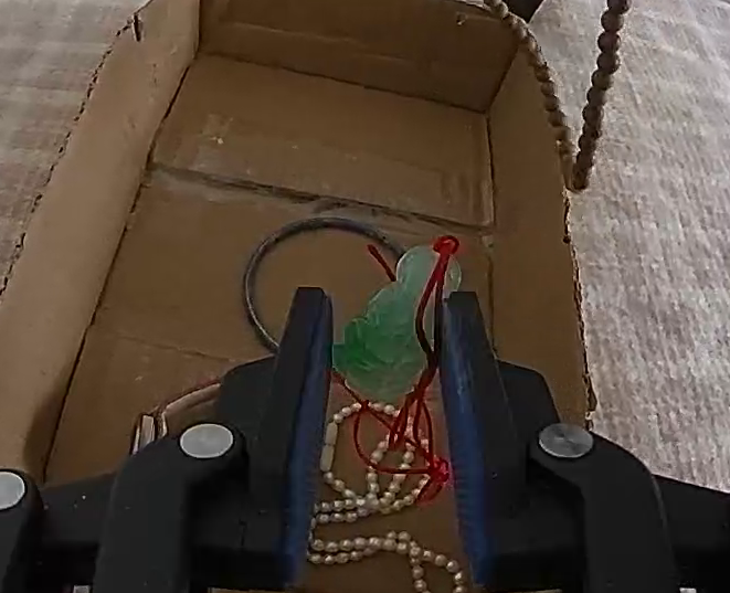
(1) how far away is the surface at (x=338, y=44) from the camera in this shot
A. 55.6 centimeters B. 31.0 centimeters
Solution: B
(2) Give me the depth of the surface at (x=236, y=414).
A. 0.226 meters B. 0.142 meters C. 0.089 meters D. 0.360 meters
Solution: C
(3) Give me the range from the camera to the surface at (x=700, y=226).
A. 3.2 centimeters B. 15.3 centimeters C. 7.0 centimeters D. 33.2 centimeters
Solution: D
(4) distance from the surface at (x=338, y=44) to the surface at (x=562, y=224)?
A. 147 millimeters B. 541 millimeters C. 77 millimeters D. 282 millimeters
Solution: A
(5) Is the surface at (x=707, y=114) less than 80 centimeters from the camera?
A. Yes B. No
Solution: A
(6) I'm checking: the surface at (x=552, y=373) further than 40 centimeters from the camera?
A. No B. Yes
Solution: A
